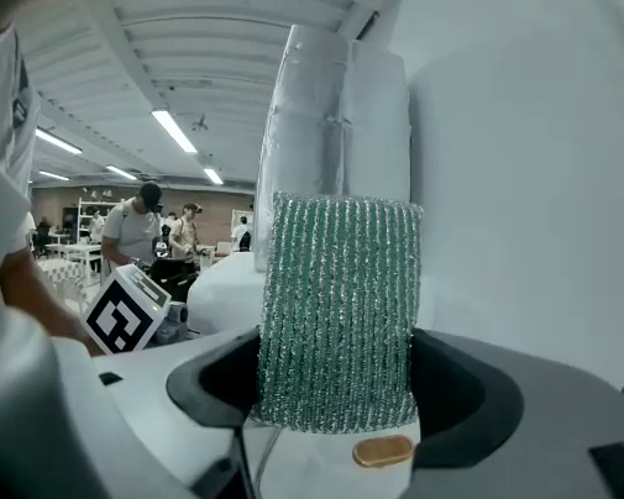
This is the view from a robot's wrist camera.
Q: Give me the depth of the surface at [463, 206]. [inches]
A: 13 inches
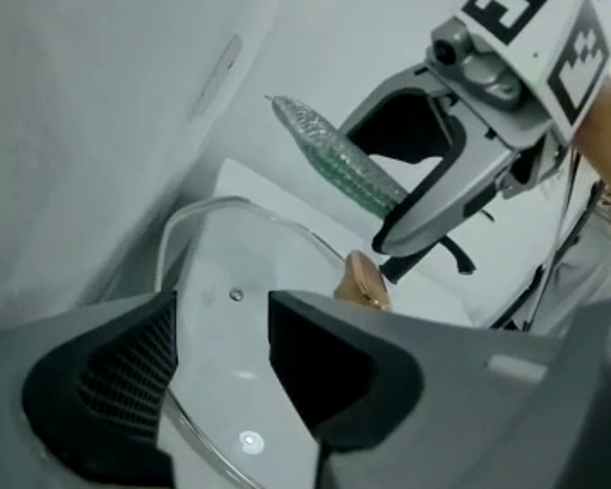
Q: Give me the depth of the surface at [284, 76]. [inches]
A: 13 inches
